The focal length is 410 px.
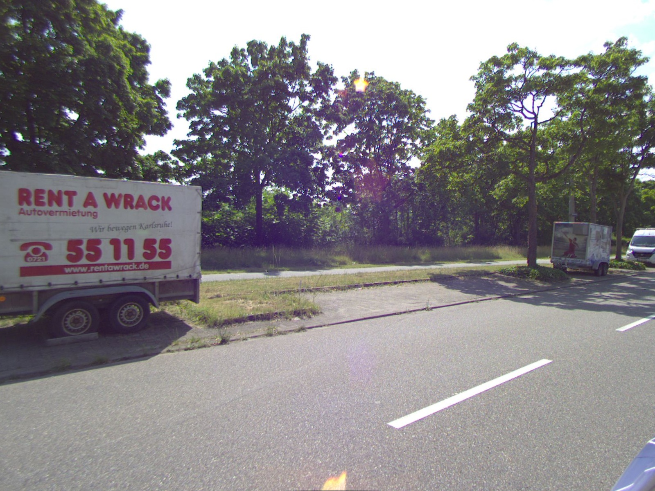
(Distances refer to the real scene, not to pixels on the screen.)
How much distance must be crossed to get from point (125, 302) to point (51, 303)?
92 cm

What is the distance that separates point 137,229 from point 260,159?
15.0 metres

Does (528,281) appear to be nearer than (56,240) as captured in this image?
No

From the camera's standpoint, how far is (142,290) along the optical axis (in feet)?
20.9

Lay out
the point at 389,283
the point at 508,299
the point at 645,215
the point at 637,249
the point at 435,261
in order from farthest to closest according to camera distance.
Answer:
the point at 645,215 → the point at 637,249 → the point at 435,261 → the point at 389,283 → the point at 508,299

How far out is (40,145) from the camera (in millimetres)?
15017

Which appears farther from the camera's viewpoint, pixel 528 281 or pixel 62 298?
pixel 528 281

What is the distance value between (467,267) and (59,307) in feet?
51.4

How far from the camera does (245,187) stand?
75.8 ft

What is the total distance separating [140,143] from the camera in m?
19.5

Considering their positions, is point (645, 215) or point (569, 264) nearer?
point (569, 264)

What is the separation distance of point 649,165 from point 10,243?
31052 millimetres

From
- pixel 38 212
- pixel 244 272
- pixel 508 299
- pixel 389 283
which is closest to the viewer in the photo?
pixel 38 212

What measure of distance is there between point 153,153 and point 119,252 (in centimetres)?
2028

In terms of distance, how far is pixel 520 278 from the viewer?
51.6 feet

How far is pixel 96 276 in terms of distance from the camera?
20.3 ft

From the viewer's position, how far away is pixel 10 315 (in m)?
5.70

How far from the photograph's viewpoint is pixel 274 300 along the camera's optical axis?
8866 millimetres

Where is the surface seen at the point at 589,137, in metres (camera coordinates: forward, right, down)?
(16.87, 11.07, -4.37)

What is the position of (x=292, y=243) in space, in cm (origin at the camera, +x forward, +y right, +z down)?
(2793, -238, -14)

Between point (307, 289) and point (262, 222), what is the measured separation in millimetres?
18157

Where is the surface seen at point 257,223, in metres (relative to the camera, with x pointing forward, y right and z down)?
(27.97, -4.77, -1.45)

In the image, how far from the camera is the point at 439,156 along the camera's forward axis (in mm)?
18582
